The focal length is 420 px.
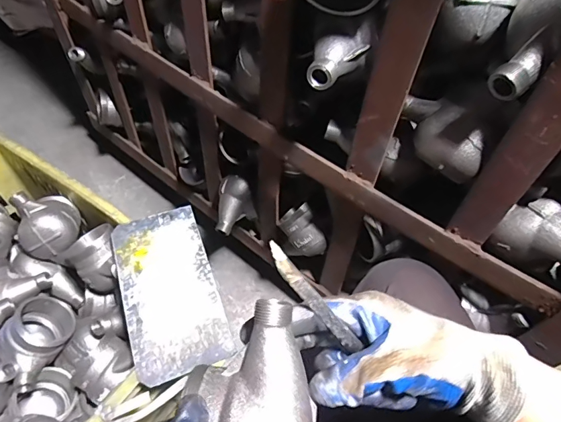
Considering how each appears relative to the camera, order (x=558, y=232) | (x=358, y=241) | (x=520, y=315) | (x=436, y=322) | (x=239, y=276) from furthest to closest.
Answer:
(x=239, y=276), (x=358, y=241), (x=520, y=315), (x=558, y=232), (x=436, y=322)

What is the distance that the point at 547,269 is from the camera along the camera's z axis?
451 mm

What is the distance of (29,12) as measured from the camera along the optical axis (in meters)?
1.123

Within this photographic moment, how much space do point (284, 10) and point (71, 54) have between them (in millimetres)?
563

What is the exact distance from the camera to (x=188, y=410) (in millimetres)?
234

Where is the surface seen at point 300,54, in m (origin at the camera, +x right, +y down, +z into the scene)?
(0.021, -0.167, 0.449)

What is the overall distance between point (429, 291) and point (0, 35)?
4.900 ft

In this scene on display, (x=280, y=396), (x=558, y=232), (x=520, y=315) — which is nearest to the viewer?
(x=280, y=396)

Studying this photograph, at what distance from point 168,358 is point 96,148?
2.564ft

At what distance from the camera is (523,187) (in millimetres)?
369

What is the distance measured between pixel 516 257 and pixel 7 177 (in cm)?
82.2

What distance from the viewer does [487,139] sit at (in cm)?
37.1

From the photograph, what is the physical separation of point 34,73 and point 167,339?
1.103 m

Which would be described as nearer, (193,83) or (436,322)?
(436,322)

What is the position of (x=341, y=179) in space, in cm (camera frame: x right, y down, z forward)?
(7.3, -3.8, 50.5)

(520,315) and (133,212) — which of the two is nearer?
(520,315)

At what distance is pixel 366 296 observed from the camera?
0.985 feet

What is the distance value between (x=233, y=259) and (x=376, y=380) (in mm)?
703

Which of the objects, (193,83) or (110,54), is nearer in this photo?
(193,83)

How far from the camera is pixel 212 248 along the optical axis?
960 mm

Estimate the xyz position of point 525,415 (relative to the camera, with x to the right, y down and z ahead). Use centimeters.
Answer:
(16.1, 13.5, 27.7)

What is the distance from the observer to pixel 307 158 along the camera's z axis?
528 millimetres

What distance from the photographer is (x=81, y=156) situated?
1.097m
